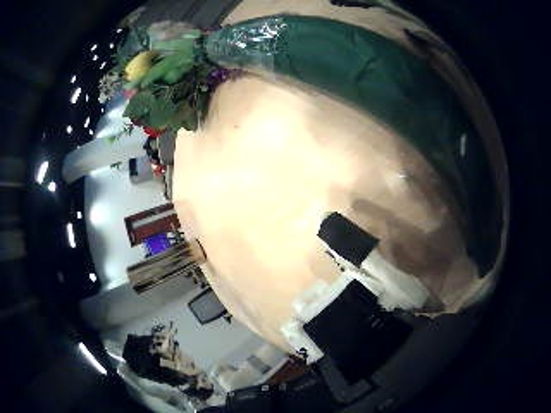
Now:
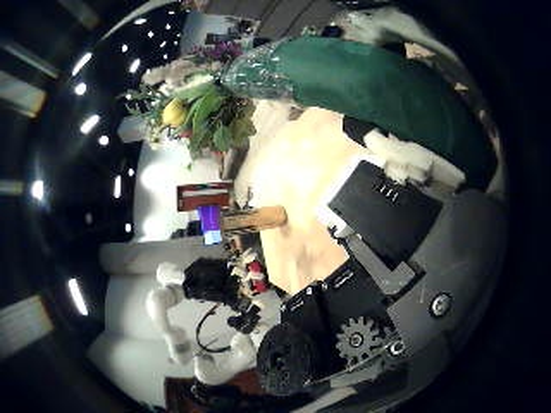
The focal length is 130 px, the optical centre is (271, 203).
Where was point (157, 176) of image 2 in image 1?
[105, 210]
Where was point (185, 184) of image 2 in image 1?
[132, 215]
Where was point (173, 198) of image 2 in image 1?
[124, 233]
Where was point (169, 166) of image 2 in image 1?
[114, 196]
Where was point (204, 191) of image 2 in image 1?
[151, 218]
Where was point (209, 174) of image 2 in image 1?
[153, 198]
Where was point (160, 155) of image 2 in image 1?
[105, 185]
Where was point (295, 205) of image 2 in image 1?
[203, 239]
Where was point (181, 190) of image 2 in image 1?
[130, 221]
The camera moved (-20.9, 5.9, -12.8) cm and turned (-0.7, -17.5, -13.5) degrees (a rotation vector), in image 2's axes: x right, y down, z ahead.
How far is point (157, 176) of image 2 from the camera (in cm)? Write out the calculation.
Same point in image 1: (105, 210)
Lens distortion: too large to triangulate
Estimated depth ≈ 337.8 cm
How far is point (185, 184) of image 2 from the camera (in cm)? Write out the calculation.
Same point in image 1: (132, 215)
Lens distortion: too large to triangulate
Estimated depth ≈ 379.1 cm
